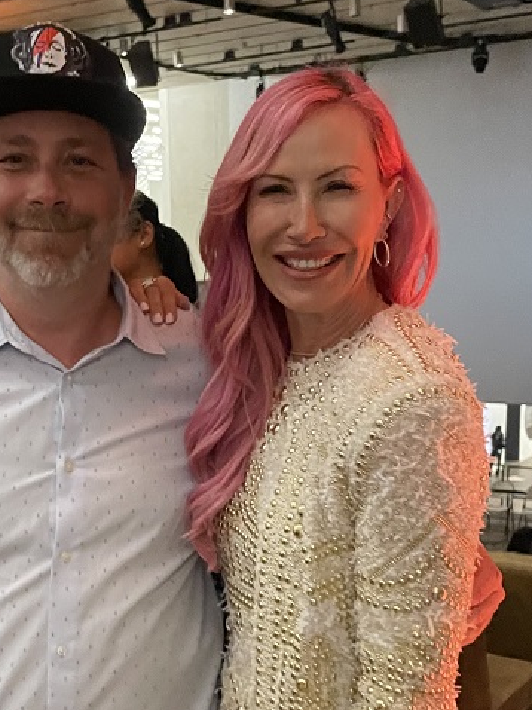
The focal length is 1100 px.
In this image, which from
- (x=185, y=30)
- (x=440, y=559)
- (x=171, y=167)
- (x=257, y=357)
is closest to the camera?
(x=440, y=559)

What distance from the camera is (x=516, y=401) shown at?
34.0 feet

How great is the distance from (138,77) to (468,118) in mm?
3526

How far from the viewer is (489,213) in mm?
10420

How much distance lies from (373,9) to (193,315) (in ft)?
26.6

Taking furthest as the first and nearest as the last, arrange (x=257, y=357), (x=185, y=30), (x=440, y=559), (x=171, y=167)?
(x=171, y=167), (x=185, y=30), (x=257, y=357), (x=440, y=559)

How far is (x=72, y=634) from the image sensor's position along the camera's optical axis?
4.08 ft

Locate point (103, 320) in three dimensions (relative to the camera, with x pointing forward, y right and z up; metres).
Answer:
(1.39, -0.21, 0.04)

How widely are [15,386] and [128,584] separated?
0.90 ft

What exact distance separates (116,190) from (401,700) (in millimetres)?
703

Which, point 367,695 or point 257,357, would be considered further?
point 257,357

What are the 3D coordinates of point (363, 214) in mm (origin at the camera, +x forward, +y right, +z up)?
(1285, 108, 156)

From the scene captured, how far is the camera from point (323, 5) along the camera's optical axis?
29.4 feet

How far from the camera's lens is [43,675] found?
1.24 meters

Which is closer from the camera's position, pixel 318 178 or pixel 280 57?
pixel 318 178

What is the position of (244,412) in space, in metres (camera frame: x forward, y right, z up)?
(1.33, -0.03, -0.07)

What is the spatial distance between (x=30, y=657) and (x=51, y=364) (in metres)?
0.35

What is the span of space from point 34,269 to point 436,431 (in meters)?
0.50

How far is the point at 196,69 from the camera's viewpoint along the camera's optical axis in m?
11.4

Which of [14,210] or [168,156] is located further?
[168,156]

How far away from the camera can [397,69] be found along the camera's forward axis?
35.7 ft

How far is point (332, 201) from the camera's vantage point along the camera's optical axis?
128cm

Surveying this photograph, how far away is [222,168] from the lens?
1.35 metres
